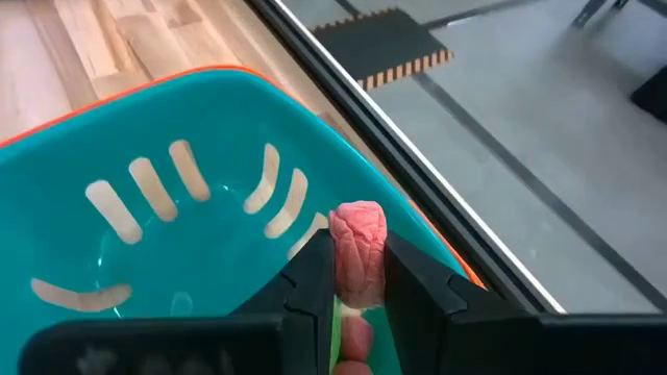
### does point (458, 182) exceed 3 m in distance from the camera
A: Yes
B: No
B

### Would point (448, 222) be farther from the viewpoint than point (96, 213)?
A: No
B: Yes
B

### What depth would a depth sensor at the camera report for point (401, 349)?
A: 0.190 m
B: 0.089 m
B

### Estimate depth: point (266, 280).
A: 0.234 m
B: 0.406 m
A

